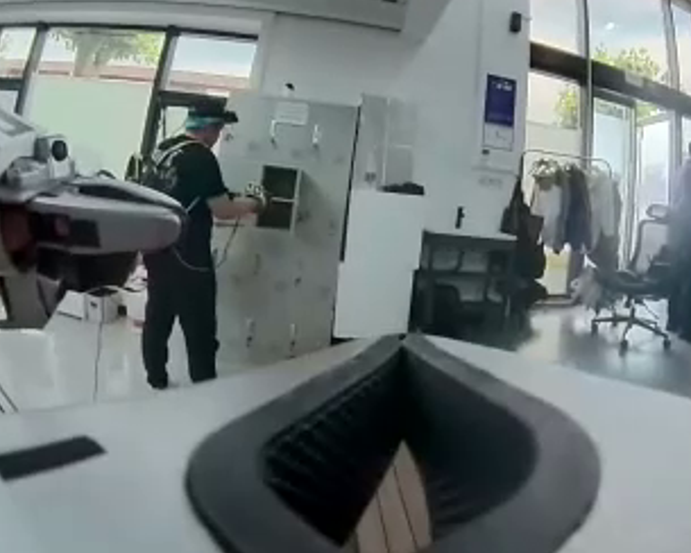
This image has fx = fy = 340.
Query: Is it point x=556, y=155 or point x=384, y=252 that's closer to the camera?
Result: Point x=384, y=252.
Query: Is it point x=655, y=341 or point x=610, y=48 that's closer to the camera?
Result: Point x=655, y=341.
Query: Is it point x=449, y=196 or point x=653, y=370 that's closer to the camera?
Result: Point x=653, y=370.
